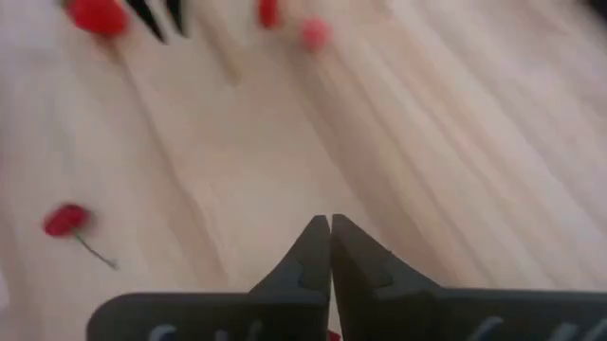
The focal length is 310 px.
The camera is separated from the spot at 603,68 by 253 mm.
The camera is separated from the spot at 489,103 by 246 mm.
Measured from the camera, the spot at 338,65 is 258 mm away.
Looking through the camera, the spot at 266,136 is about 242 mm away.
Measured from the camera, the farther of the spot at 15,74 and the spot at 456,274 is the spot at 15,74.
